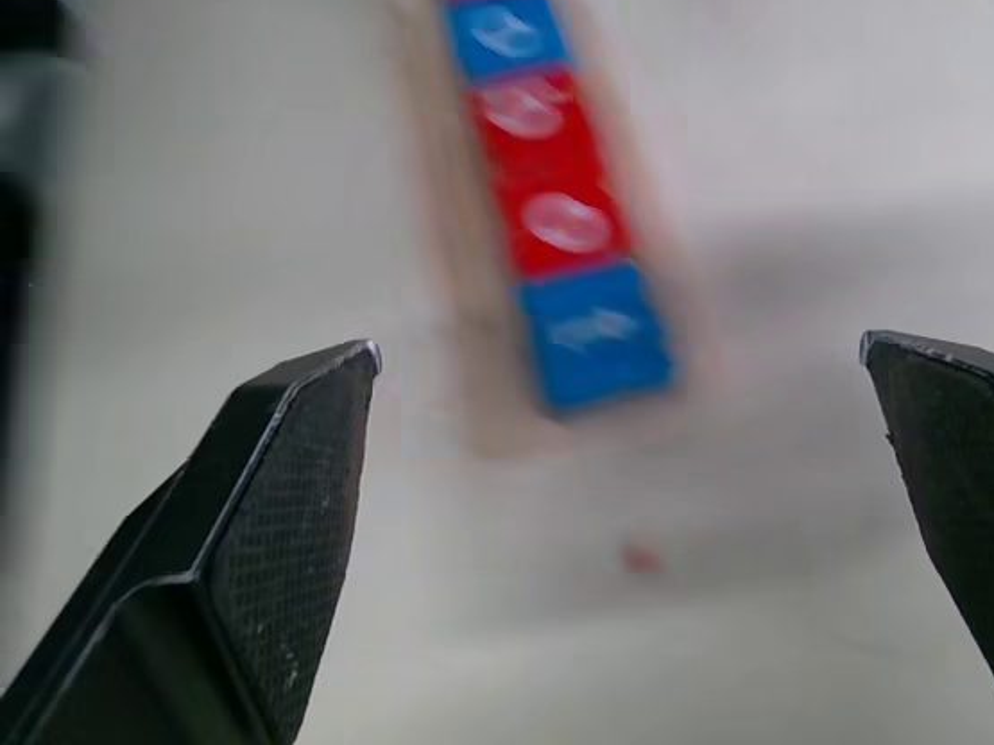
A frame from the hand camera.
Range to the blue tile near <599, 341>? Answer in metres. 0.16 metres
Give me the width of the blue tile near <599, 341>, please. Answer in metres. 0.03 metres
